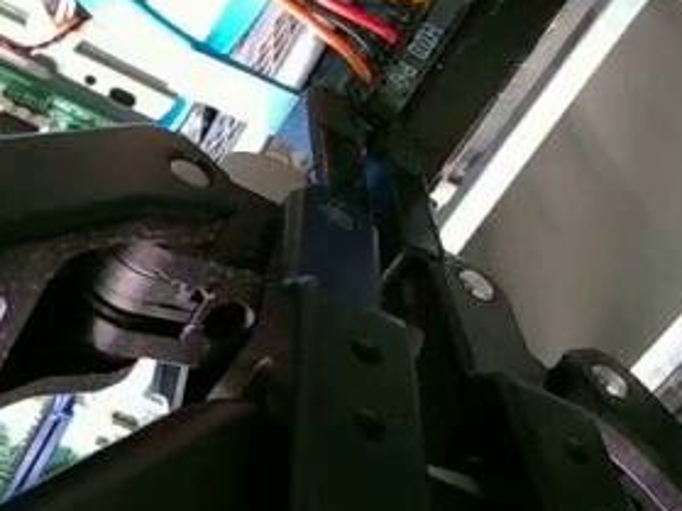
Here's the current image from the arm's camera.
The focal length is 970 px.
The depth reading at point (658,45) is 25.7 centimeters.
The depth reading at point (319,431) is 8.1 centimeters.
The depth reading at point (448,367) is 11.4 centimeters.
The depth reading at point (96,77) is 30.8 centimeters.
